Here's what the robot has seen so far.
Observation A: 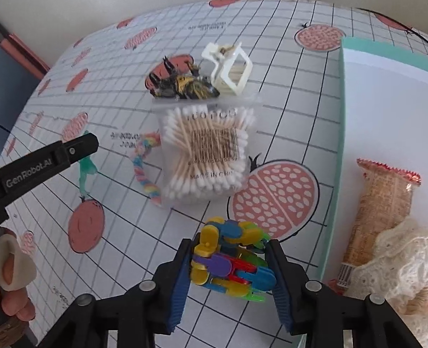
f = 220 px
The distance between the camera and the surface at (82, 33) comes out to 23.3 in.
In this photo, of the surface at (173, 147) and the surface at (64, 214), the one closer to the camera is the surface at (173, 147).
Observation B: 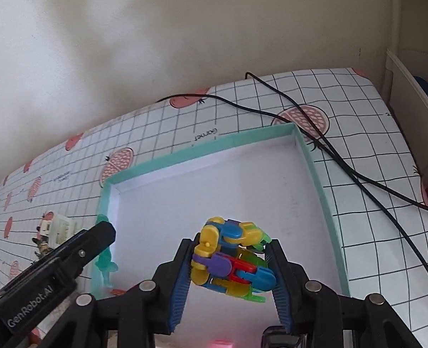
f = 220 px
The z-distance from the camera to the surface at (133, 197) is 9.9 in.
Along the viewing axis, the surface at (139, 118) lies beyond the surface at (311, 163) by 6.7 in.
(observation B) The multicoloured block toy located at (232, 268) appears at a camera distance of 3.7 in.
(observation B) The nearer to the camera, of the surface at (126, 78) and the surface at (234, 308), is the surface at (234, 308).
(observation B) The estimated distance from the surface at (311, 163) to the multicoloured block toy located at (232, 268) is 4.6 in.
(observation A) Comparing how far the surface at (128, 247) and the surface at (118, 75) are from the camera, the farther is the surface at (118, 75).
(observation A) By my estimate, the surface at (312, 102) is 6.8 in from the camera.
